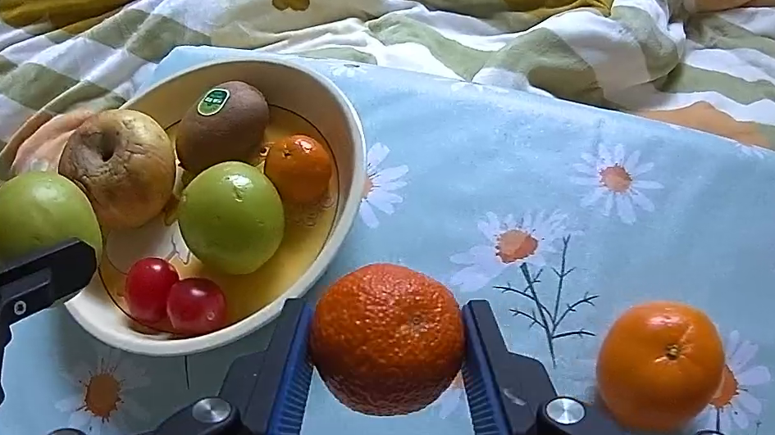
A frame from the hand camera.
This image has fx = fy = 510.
Query: If the photo is flipped horizontally, on which side of the rough-skinned mandarin near column 388, row 339 would the wrinkled brownish apple appear: left or right?
Result: right
Query: Sweeping the small mandarin near column 302, row 167 closer to the smooth orange near column 661, row 364: fingers go on which side of the small mandarin near column 302, row 167, right or left, in the camera view?
Result: left
Query: If the gripper always grabs whichever remaining object is closest to the camera, would it grab the small mandarin near column 302, row 167 earlier than the smooth orange near column 661, row 364?
Result: no
Query: A point one quarter of the way from the small mandarin near column 302, row 167 toward the smooth orange near column 661, row 364 lies on which side of the small mandarin near column 302, row 167, right or left?
Result: right
Query: Numbering the items starting from the image's left edge, which gets number 1, the kiwi or the rough-skinned mandarin near column 388, row 339?
Result: the kiwi
Query: If a fog effect that thickens with distance were added to this image, which of the rough-skinned mandarin near column 388, row 339 or the small mandarin near column 302, row 167 would stay more clearly visible?
Result: the rough-skinned mandarin
